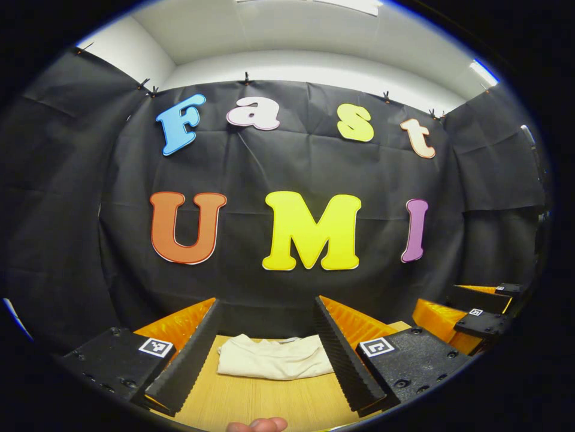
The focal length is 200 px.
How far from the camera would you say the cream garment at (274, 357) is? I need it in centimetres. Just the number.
49.5
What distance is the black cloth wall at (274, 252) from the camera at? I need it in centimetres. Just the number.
62.6
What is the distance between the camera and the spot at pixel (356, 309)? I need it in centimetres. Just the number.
64.5
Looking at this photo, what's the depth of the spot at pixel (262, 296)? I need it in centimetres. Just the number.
61.4
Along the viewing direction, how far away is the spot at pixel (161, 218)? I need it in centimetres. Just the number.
60.5
